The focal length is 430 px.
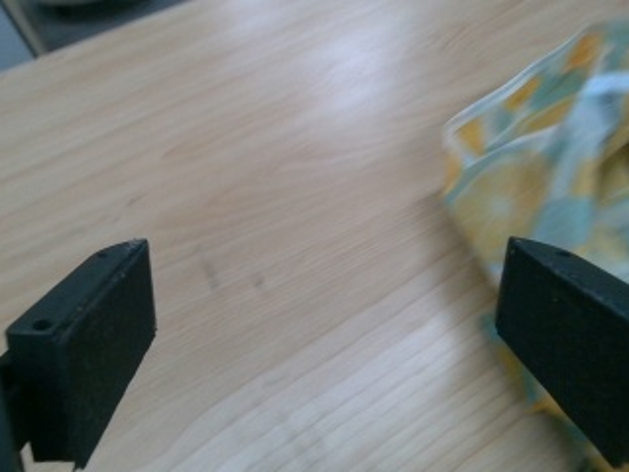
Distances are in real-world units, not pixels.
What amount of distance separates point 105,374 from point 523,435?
0.557 ft

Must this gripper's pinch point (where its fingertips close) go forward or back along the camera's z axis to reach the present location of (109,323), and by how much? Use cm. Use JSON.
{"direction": "back", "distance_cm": 4.0}

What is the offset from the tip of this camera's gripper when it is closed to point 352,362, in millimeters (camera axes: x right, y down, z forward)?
(17, 50, 83)

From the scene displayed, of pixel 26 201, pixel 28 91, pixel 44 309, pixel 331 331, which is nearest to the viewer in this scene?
pixel 44 309

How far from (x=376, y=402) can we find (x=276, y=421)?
0.044 m

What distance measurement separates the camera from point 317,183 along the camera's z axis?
0.260 m

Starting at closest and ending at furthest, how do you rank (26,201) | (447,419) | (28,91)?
(447,419) < (26,201) < (28,91)

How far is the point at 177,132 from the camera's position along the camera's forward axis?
29.1 centimetres

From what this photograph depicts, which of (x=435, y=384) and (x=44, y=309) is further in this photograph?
(x=435, y=384)

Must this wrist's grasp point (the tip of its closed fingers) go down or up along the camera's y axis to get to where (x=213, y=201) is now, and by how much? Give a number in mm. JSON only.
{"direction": "up", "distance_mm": 28}

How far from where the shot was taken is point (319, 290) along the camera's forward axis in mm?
218

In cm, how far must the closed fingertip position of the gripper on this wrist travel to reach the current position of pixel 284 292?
10.7

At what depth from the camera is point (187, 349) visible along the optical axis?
0.202 metres

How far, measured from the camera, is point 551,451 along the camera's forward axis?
6.86 inches

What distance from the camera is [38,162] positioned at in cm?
28.0

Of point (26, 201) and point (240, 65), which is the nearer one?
point (26, 201)

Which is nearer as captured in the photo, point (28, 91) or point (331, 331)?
point (331, 331)

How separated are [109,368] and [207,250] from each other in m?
0.163

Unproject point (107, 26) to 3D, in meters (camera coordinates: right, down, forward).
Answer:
(-0.737, -0.745, 1.452)

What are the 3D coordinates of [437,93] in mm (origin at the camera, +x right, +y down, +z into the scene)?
(84, -98, 302)

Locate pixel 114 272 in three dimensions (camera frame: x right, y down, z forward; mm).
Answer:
(-39, 7, 79)

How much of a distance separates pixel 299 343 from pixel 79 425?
14.3cm

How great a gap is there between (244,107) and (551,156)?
19.5 centimetres

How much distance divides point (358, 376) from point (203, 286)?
0.298 feet

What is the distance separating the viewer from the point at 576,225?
0.193 metres

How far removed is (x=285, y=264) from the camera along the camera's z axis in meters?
0.228

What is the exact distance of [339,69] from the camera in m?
0.323
